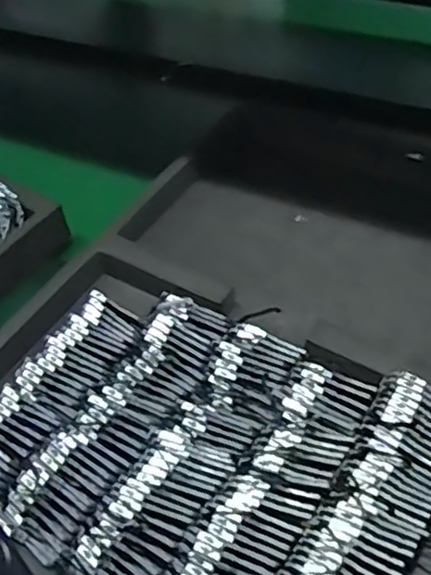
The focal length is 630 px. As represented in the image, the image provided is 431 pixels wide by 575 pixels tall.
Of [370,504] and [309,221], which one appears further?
[309,221]

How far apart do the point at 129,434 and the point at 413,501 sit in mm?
155

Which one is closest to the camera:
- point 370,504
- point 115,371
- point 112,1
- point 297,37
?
point 370,504

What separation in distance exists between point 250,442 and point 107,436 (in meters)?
0.082

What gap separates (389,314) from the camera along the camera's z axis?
1.460ft

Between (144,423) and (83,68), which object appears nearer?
(144,423)

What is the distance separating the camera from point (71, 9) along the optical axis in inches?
43.97

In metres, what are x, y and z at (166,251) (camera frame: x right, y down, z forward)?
(-0.039, -0.027, 0.486)

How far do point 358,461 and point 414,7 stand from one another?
2.410 ft

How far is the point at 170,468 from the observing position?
33.8 cm

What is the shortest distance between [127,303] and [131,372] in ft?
0.337

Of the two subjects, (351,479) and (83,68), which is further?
(83,68)

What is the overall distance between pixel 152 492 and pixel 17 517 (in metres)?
0.073

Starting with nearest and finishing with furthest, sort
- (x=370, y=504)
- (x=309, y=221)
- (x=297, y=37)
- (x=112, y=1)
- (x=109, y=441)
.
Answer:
(x=370, y=504) → (x=109, y=441) → (x=309, y=221) → (x=297, y=37) → (x=112, y=1)

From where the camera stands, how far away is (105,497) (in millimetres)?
336

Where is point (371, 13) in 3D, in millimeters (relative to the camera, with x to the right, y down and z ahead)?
(210, -374, 890)

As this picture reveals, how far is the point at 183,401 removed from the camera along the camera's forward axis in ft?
1.220

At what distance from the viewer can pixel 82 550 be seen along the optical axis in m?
0.314

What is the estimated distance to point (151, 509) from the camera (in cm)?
32.6

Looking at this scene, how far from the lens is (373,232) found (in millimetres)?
513

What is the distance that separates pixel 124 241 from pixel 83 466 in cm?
19.0

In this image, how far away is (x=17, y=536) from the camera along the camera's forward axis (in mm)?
319

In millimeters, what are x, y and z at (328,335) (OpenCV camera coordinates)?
(71, 31, 411)
